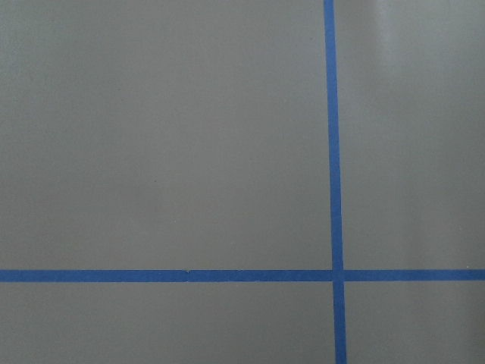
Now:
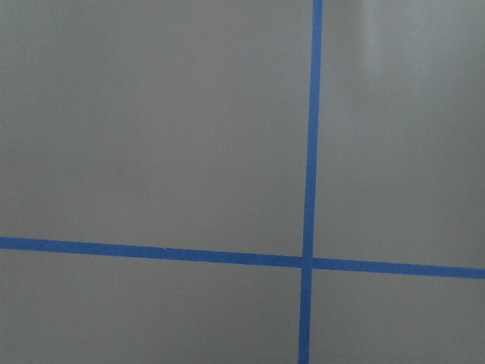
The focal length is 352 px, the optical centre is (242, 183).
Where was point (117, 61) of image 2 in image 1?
[125, 79]
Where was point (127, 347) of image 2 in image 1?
out of view
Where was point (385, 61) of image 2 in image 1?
[404, 55]
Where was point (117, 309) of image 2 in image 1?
[143, 337]
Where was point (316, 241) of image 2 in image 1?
[346, 252]
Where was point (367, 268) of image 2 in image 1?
[402, 276]
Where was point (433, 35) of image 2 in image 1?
[453, 24]
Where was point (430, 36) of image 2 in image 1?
[450, 25]
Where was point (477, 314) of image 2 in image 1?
out of view
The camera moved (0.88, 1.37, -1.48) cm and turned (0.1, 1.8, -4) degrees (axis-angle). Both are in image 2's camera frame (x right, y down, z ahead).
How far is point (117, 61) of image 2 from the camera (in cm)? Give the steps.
Same point in image 1: (125, 79)
Lens distortion: small
Without the rotation = (125, 79) rotated by (-0.1, -1.8, 4) degrees = (120, 70)
Disparity in y = 70 - 61 = 9 px, too small to triangulate
Depth by eye ≈ 33.5 cm
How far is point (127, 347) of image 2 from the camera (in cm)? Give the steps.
Same point in image 1: out of view, so can't triangulate
Depth by eye ≈ 30.3 cm
